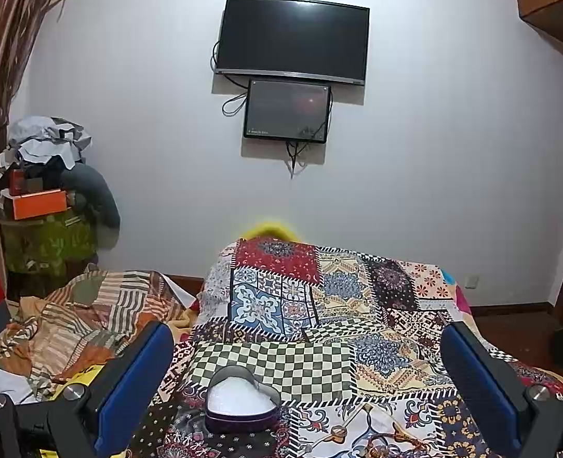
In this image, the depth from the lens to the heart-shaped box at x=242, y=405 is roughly 36 cm.
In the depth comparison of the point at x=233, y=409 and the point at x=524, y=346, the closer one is the point at x=233, y=409.
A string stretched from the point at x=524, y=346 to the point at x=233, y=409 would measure 190 cm.
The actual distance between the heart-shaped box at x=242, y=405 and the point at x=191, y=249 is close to 138 cm.
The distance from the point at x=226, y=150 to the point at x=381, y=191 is 82 cm.
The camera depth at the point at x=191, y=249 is 167 cm.
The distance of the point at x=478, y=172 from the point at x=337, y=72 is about 97 cm.
